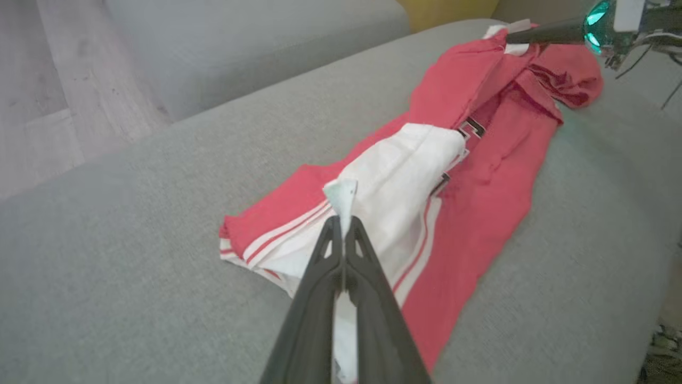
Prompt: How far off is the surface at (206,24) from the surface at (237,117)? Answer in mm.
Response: 294

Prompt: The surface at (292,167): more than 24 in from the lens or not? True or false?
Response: False

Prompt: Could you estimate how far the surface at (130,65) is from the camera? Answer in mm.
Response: 953

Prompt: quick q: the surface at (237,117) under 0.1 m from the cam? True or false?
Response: False

